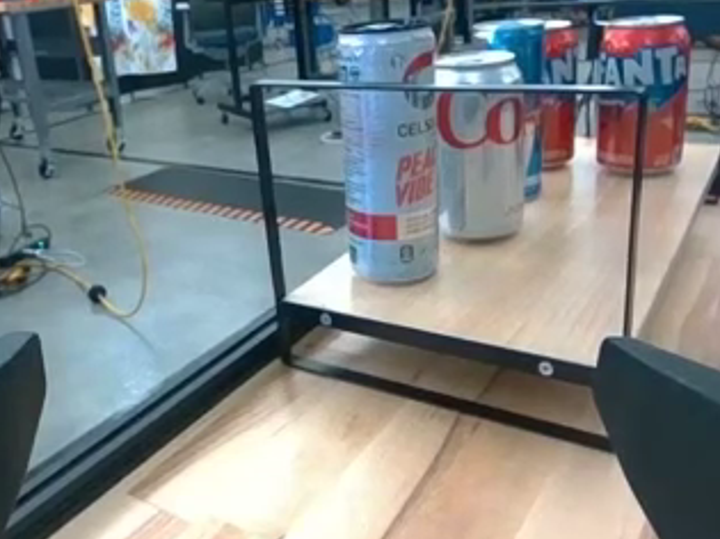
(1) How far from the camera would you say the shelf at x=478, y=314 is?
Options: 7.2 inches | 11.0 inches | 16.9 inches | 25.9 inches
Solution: 16.9 inches
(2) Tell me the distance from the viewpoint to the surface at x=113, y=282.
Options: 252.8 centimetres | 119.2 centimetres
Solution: 252.8 centimetres
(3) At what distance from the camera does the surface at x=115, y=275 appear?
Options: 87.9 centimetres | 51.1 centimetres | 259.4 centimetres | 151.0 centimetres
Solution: 259.4 centimetres
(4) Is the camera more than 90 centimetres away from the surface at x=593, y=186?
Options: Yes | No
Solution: No
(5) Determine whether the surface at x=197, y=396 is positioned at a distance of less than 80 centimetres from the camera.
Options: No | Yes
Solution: Yes
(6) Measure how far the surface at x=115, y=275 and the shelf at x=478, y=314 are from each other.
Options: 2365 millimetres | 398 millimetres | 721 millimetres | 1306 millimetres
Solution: 2365 millimetres
